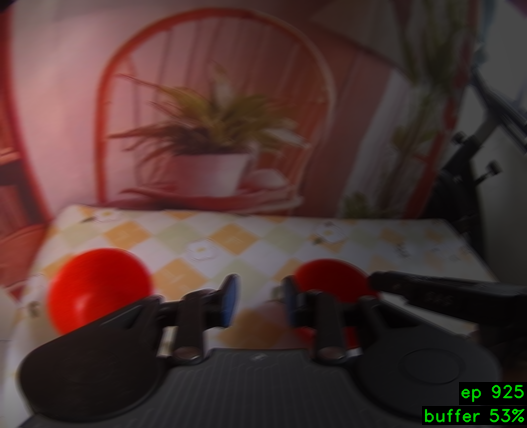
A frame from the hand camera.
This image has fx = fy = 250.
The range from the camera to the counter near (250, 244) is 36.7 centimeters.
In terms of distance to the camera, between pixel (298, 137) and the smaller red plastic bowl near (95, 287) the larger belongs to pixel (298, 137).
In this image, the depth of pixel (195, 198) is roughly 45.6 centimeters.
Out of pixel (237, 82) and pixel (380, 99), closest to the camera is pixel (237, 82).
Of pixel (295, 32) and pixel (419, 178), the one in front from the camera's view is pixel (295, 32).
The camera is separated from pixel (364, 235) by 44.2 centimeters.
